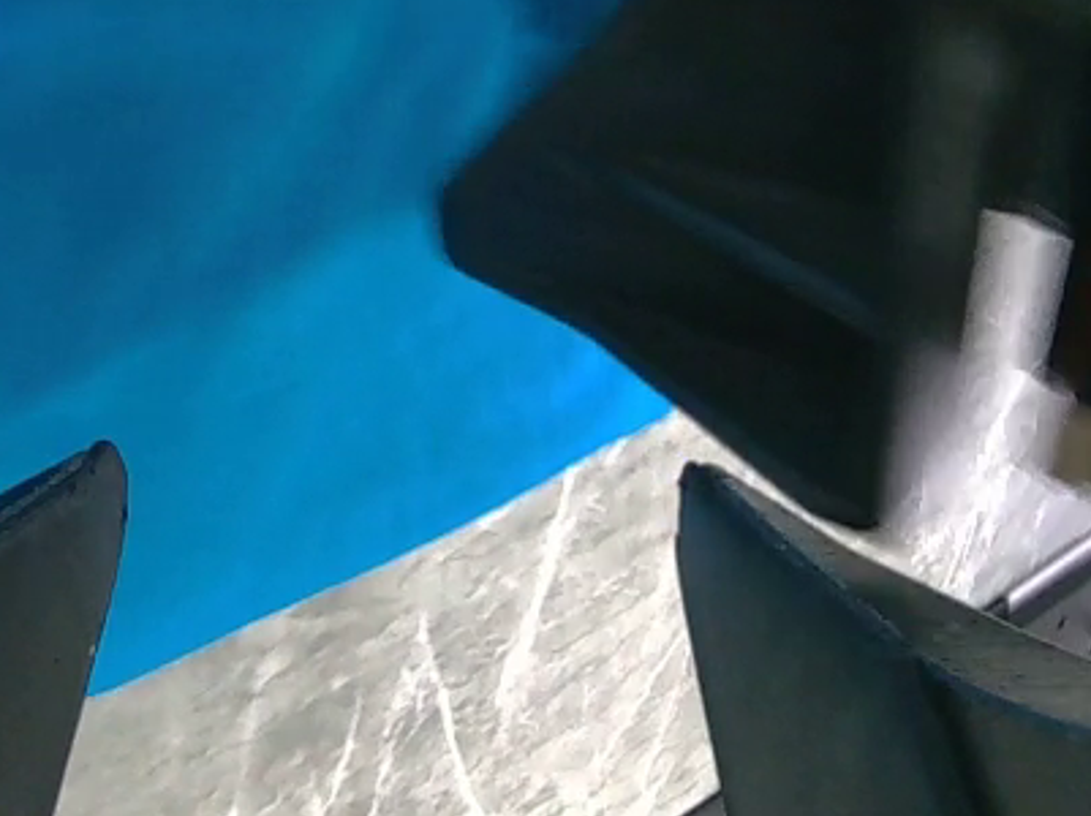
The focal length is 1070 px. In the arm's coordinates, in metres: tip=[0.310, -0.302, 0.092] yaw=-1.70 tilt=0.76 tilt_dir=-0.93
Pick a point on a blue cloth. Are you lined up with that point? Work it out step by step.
Blue cloth: pixel (28, 82)
Where the gripper would land, going straight down: (217, 341)
Gap right in the picture: about -0.027 m
Gap up in the picture: about 0.049 m
Picture right, in the arm's axes = (cos(yaw), sin(yaw)) = (cos(-1.70), sin(-1.70)) = (-0.129, -0.992)
Picture up, in the arm's axes = (-sin(yaw), cos(yaw)) = (0.992, -0.129)
Move = gap right * picture right + gap up * picture up = -0.027 * (-0.129, -0.992) + 0.049 * (0.992, -0.129) = (0.052, 0.020) m
Goal = tip + move = (0.310, -0.302) + (0.052, 0.020) = (0.362, -0.282) m
Length of the move = sqrt(0.052^2 + 0.020^2) = 0.056 m
Lined up (within 0.02 m)? 0.056 >= 0.02, so no
